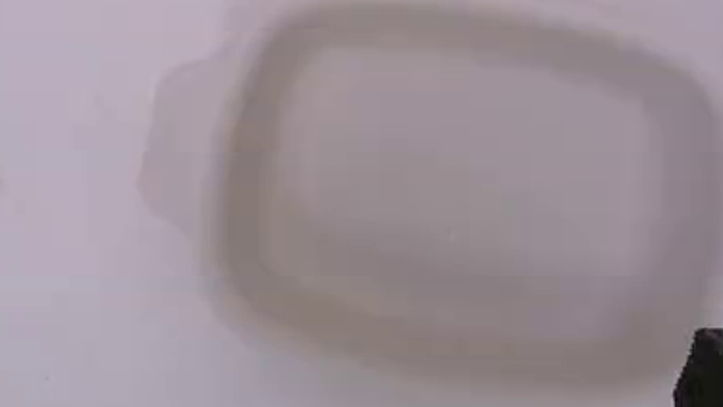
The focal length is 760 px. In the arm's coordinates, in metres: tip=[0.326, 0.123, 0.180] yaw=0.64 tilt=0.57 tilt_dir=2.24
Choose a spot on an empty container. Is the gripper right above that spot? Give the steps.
Empty container: at (471, 189)
Where the gripper would land: (337, 249)
Offset right in the image: about 0.055 m
Offset up in the image: about 0.024 m
Image right, in the arm's axes = (cos(yaw), sin(yaw)) = (cos(0.64), sin(0.64)) = (0.802, 0.597)
Image up, in the arm's axes = (-sin(yaw), cos(yaw)) = (-0.597, 0.802)
Move = offset right * image right + offset up * image up = 0.055 * (0.802, 0.597) + 0.024 * (-0.597, 0.802) = (0.030, 0.052) m
New position = tip + move = (0.326, 0.123) + (0.030, 0.052) = (0.356, 0.175) m
Length of the move = sqrt(0.030^2 + 0.052^2) = 0.060 m
Lined up (within 0.02 m)? 0.060 >= 0.02, so no
